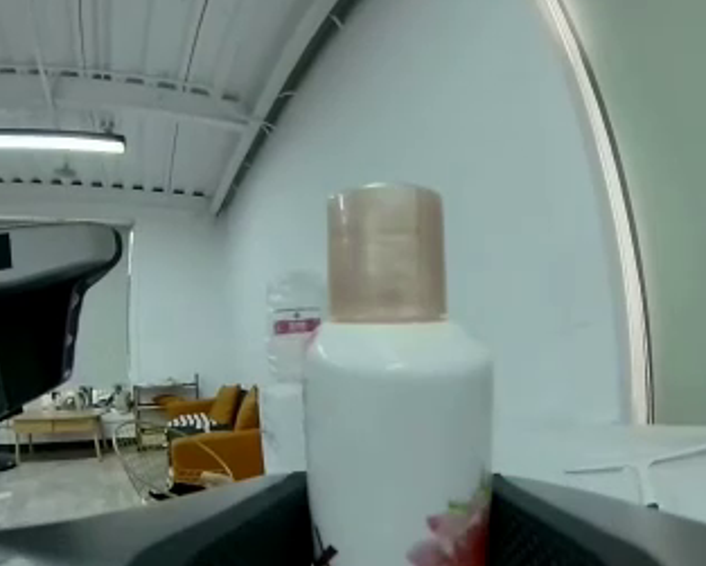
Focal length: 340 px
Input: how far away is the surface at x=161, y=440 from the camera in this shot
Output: 305.8 cm.
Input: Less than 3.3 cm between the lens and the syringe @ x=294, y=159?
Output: Not found.
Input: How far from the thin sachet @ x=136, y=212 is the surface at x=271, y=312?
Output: No thin sachet in this image.
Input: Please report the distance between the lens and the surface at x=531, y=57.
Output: 69.8 cm.
